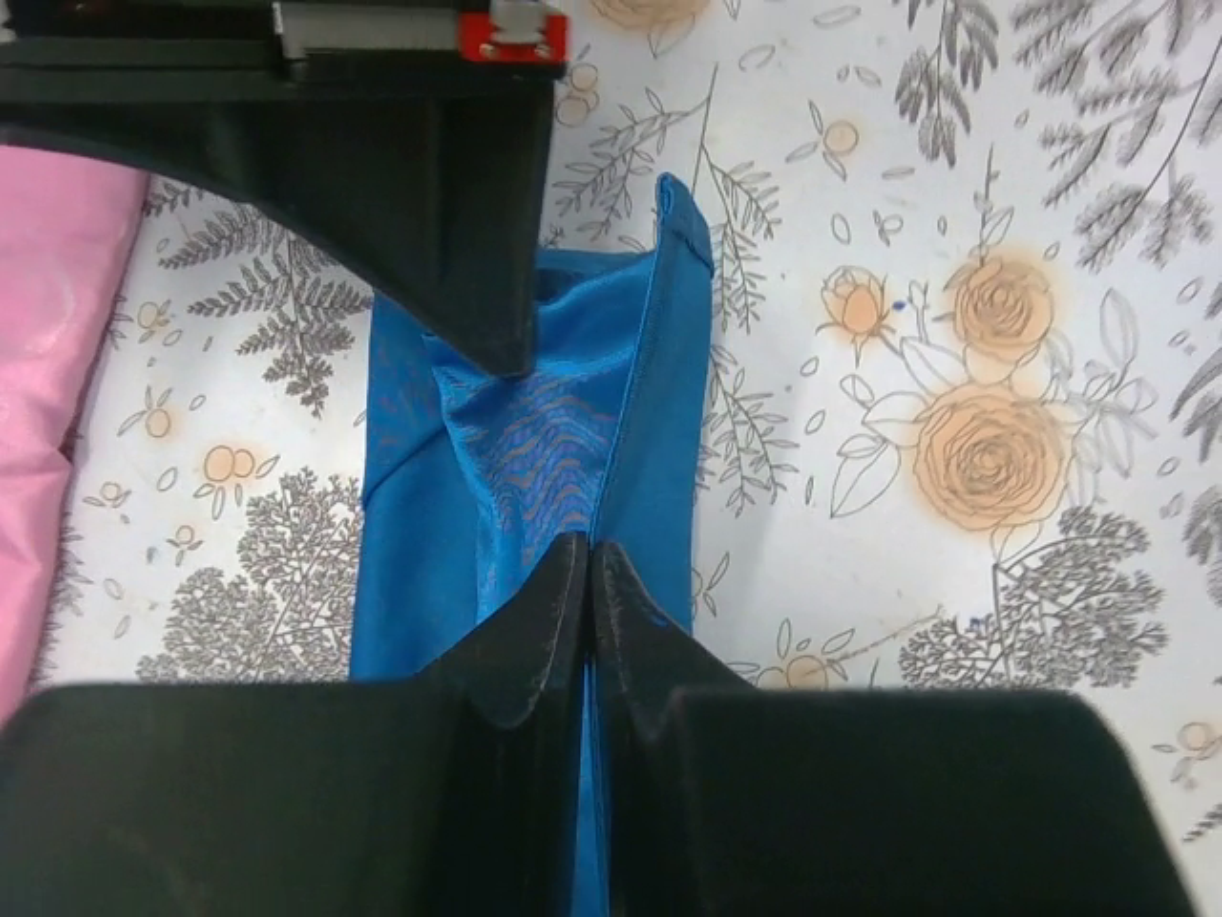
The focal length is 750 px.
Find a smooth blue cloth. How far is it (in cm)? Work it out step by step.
Pixel: (485, 467)
Edge pixels: (366, 418), (698, 439)
Span in the image = √((698 − 366)² + (439 − 418)²) = 333 px
Physical span ≈ 9.4 cm
Depth = focal length × physical span ÷ span in the image = 750 × 9.4 ÷ 333 = 21.2 cm
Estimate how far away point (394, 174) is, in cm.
15.7
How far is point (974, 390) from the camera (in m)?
0.20
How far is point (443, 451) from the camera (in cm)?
21.2
